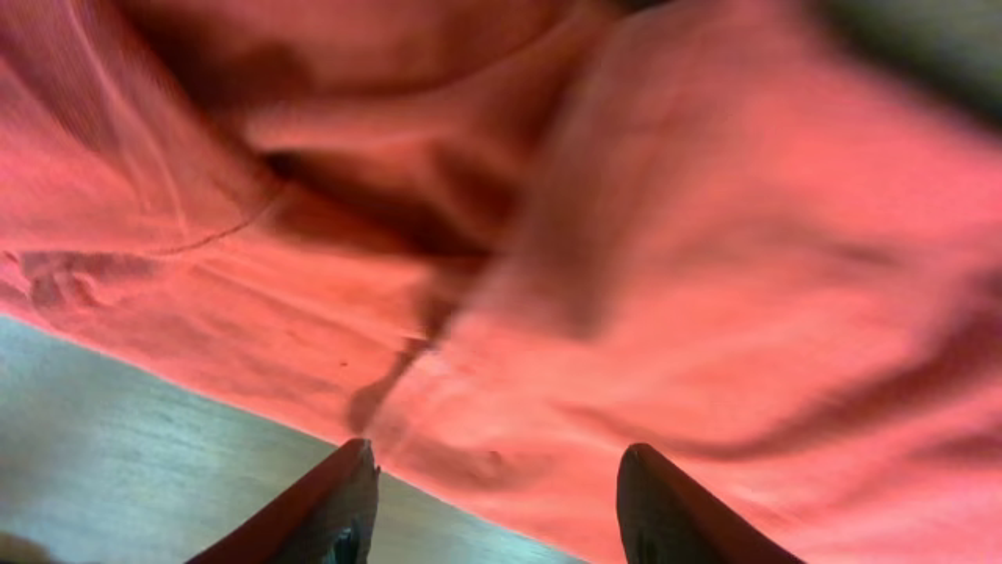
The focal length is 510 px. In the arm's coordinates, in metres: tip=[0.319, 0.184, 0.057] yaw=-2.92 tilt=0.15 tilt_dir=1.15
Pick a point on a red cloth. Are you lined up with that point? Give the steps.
Red cloth: at (736, 347)
Spot straight below the gripper: (514, 306)
Error right in the picture ≈ 0.063 m
Error up in the picture ≈ -0.012 m
Picture right, in the arm's axes = (cos(yaw), sin(yaw)) = (cos(-2.92), sin(-2.92)) = (-0.976, -0.220)
Picture up, in the arm's axes = (-sin(yaw), cos(yaw)) = (0.220, -0.976)
Move = error right × picture right + error up × picture up = 0.063 × (-0.976, -0.220) + (-0.012) × (0.220, -0.976) = (-0.064, -0.002) m
Target = tip + move = (0.319, 0.184) + (-0.064, -0.002) = (0.255, 0.182) m
Length of the move = √((-0.064)² + (-0.002)²) = 0.064 m
Lined up (within 0.02 m)? 0.064 ≥ 0.02, so no
